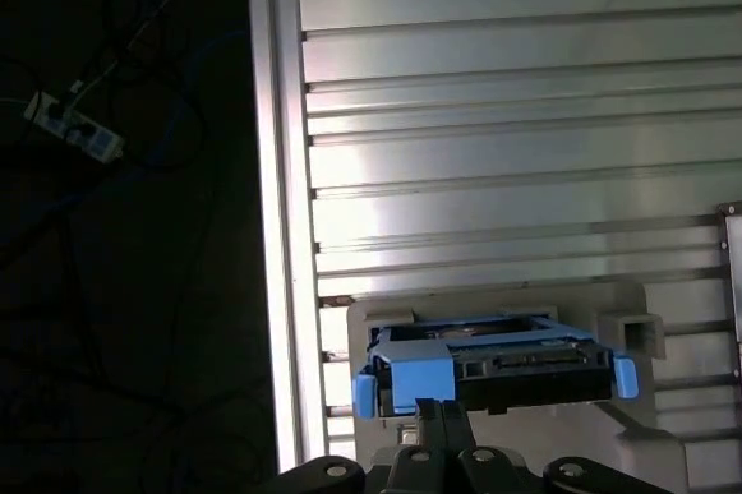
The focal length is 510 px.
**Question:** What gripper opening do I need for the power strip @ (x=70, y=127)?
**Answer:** 3 in

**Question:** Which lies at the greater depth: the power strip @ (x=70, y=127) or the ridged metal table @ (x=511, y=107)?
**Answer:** the power strip

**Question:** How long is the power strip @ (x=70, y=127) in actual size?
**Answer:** 10 in

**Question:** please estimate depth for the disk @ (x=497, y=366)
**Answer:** 8 in

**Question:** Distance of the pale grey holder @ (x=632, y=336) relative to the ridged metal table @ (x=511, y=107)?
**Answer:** 7 in

